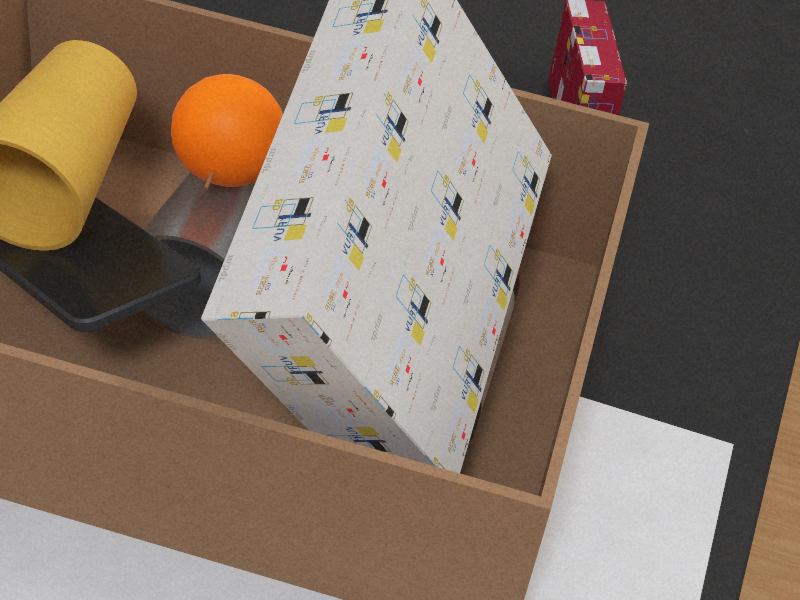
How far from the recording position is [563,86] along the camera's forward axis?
1105mm

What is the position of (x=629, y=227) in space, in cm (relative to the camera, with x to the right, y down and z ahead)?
(15.3, -4.8, 105.2)

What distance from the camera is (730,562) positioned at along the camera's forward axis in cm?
86.8

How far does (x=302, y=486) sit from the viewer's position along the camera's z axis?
76.5cm

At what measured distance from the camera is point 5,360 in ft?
2.492

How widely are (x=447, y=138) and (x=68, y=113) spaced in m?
0.205

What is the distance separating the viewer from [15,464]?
2.681 ft

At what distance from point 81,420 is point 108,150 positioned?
0.166 meters

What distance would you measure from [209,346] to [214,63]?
0.601 feet

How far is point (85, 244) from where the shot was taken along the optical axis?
0.868 metres

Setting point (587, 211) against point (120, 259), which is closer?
point (120, 259)

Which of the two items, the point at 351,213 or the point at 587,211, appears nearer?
the point at 351,213

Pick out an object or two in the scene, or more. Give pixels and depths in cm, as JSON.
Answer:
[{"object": "phone", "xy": [101, 272], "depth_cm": 84.1}, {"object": "box", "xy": [587, 59], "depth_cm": 105.7}]

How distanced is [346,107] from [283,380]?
0.135m

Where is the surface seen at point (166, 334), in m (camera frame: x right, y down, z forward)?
(-0.138, 0.020, 0.934)

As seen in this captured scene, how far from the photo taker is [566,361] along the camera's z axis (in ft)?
3.130

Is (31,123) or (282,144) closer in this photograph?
(282,144)

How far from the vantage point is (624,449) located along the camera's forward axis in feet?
3.001
